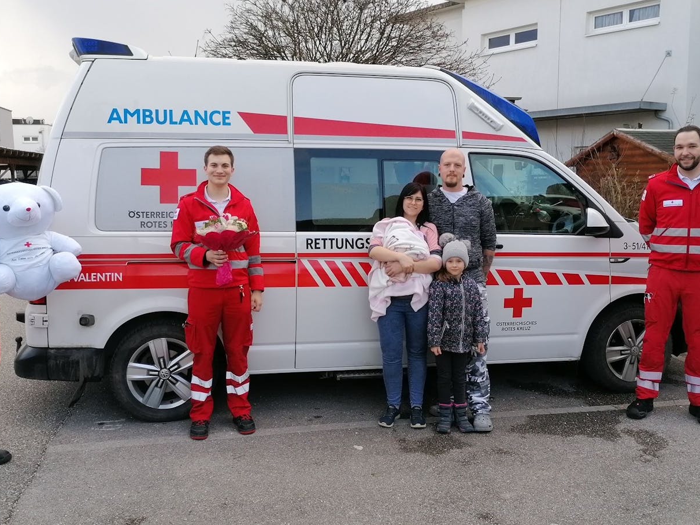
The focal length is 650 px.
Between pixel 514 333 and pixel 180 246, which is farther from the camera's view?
pixel 514 333

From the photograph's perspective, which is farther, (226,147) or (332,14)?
(332,14)

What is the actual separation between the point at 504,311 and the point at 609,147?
9007mm

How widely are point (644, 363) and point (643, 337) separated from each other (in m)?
0.41

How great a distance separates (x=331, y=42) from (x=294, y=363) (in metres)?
11.0

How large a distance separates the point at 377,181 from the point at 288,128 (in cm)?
71

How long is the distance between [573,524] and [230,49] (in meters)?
13.3

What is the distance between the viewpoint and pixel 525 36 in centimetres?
1911

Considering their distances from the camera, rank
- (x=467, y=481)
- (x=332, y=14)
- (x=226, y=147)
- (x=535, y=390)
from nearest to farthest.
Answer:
(x=467, y=481)
(x=226, y=147)
(x=535, y=390)
(x=332, y=14)

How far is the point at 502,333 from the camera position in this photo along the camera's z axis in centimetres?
483

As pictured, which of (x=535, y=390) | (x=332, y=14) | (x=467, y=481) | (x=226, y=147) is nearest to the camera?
(x=467, y=481)

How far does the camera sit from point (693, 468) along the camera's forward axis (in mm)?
3930

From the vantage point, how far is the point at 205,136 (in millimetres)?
4380

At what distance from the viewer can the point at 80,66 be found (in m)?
4.34

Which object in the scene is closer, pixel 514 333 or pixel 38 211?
pixel 38 211

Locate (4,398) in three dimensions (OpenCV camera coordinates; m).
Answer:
(-2.71, 1.06, 5.12)

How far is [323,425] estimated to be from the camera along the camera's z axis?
4.59 metres

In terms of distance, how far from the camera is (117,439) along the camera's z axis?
4.31 metres

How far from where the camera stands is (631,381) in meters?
5.19

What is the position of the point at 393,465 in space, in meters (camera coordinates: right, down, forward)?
(0.26, 1.22, 3.94)

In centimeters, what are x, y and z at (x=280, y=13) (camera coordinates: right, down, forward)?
(-151, -537, 1407)

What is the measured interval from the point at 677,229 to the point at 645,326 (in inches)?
29.6

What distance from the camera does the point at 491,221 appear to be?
441 cm
